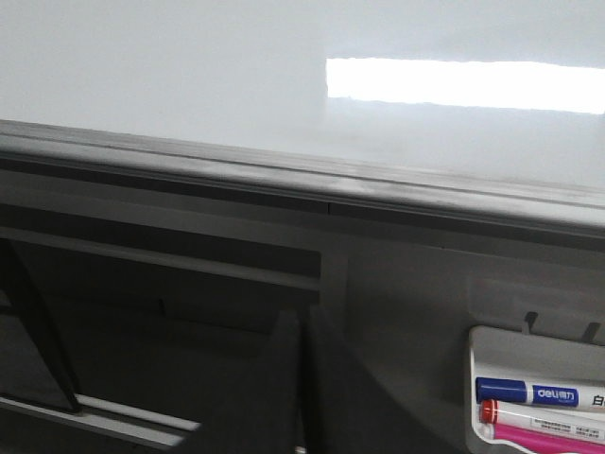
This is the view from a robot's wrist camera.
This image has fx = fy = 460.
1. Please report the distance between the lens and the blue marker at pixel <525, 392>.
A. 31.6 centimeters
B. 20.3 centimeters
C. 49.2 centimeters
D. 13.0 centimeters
A
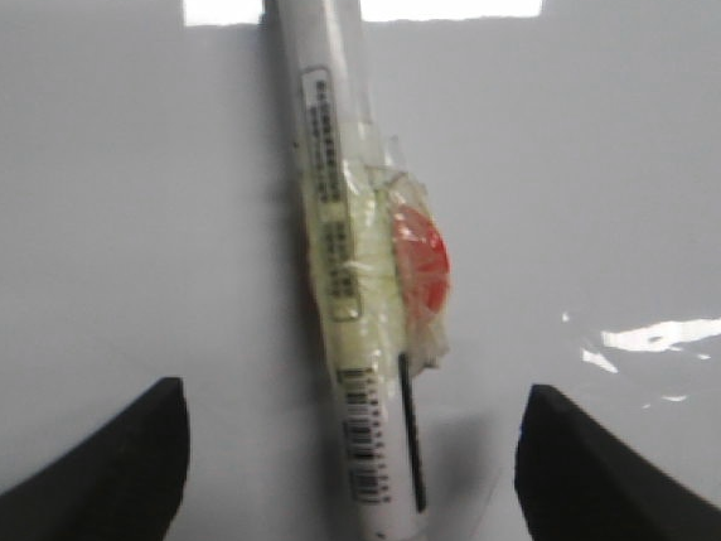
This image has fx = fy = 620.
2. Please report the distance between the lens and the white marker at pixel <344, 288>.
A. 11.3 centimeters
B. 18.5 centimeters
A
